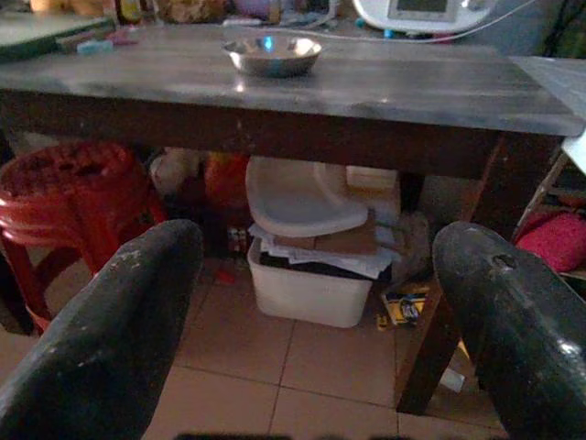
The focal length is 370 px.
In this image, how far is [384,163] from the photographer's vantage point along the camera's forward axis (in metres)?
0.468

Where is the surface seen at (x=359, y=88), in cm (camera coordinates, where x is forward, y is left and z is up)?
(43.7, -7.4, 15.2)

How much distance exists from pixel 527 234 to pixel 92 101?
2.896ft

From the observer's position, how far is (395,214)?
94.8 centimetres

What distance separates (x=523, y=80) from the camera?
488mm

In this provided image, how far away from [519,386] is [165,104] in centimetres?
47.7

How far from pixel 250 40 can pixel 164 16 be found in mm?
403

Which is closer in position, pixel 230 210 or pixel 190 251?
pixel 190 251

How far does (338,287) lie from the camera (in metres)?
0.871

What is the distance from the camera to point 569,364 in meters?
0.056

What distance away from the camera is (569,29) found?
799mm

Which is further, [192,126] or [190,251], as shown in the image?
[192,126]

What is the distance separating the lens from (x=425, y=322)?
0.647 meters

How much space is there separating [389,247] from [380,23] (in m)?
0.464

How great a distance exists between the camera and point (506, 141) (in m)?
0.421

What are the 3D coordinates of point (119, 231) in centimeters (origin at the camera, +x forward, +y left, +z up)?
(74.0, 35.1, -2.5)

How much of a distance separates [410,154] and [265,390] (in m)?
0.654

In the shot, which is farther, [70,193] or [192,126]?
[70,193]

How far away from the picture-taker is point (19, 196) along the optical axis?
2.200ft

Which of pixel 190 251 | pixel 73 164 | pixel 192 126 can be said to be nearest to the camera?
pixel 190 251

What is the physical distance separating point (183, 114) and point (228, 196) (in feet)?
1.882

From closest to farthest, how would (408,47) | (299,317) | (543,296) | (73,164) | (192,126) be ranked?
(543,296)
(192,126)
(408,47)
(73,164)
(299,317)

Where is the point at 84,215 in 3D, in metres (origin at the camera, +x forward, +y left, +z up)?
(0.685, 0.390, 0.005)
